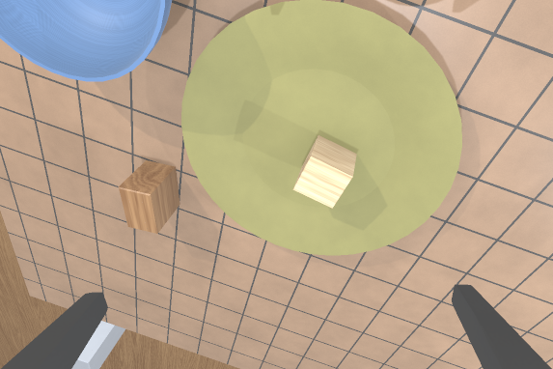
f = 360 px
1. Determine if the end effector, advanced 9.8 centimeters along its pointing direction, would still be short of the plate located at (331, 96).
yes
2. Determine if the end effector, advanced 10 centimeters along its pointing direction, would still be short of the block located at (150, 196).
yes
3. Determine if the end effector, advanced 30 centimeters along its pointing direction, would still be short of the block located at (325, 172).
no
